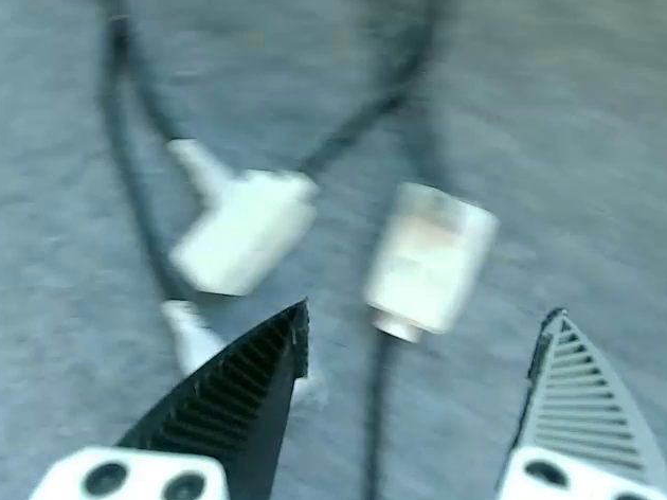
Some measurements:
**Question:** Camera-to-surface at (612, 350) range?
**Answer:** 174 millimetres

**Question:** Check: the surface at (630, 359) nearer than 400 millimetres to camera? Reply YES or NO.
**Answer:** YES

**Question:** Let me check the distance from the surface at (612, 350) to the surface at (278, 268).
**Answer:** 129 millimetres

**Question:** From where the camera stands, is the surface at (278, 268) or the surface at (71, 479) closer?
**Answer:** the surface at (71, 479)

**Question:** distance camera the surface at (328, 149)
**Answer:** 197 millimetres

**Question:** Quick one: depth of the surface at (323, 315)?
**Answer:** 192 millimetres

